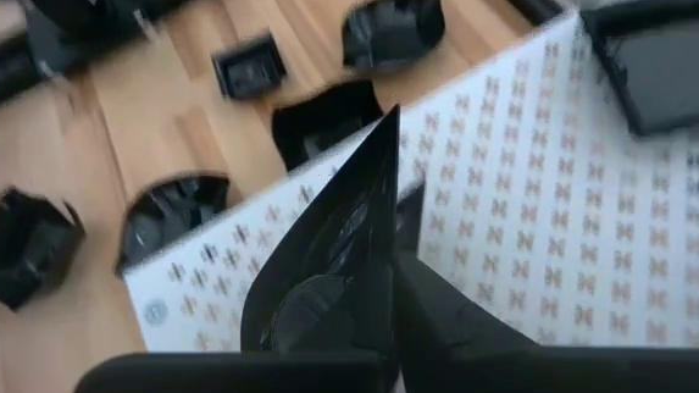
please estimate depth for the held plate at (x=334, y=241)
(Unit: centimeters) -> 11.2
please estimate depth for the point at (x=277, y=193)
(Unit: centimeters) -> 17.7
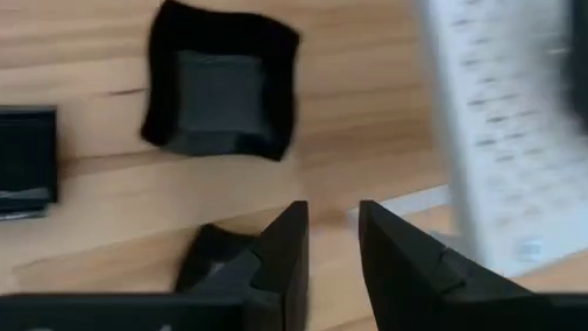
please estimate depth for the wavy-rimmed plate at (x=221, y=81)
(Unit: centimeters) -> 25.2
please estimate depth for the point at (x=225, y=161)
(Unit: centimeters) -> 25.4
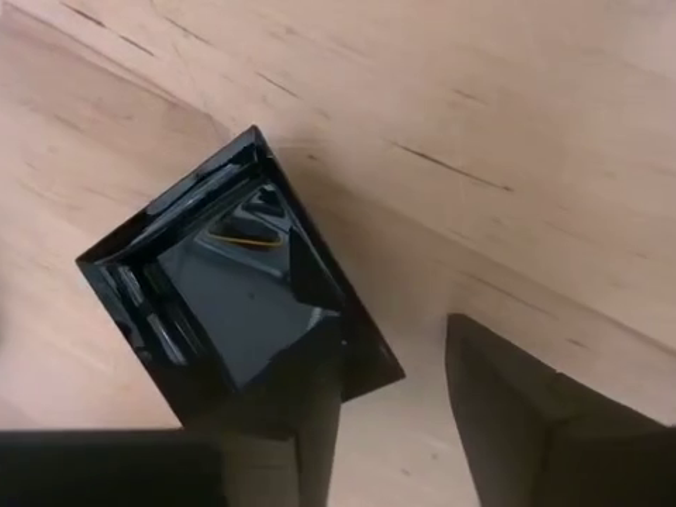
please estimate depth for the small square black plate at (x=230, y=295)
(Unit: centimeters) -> 11.8
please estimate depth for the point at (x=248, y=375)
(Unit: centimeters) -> 12.1
